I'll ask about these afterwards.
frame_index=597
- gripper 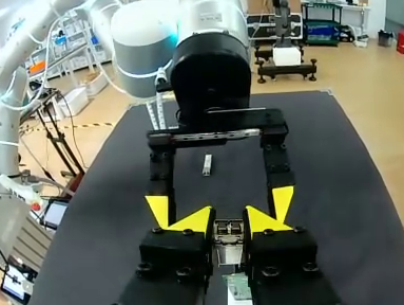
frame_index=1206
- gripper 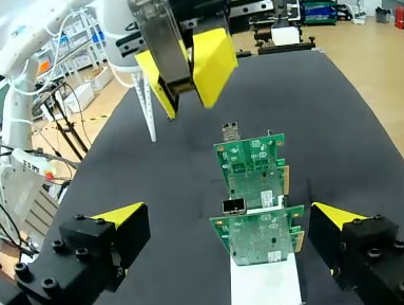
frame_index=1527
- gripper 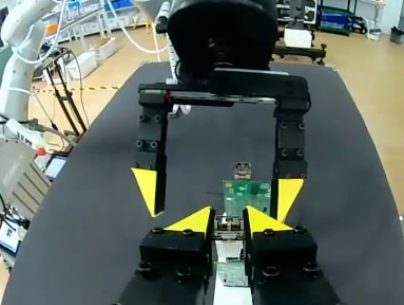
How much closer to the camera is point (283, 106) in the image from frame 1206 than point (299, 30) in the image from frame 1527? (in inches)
55.7 inches
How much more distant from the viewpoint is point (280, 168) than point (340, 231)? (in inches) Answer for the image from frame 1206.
5.9 inches
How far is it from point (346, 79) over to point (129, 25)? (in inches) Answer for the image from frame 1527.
153.9 inches
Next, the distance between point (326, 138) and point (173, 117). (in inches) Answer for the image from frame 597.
16.3 inches
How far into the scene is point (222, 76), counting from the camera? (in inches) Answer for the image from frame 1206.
4.2 inches
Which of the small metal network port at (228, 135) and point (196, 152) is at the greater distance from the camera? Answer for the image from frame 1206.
point (196, 152)
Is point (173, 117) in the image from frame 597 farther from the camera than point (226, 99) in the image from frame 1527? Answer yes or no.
yes
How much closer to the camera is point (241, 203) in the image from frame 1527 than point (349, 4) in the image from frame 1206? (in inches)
94.9 inches
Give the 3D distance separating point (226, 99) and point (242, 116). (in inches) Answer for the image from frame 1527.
12.8 inches
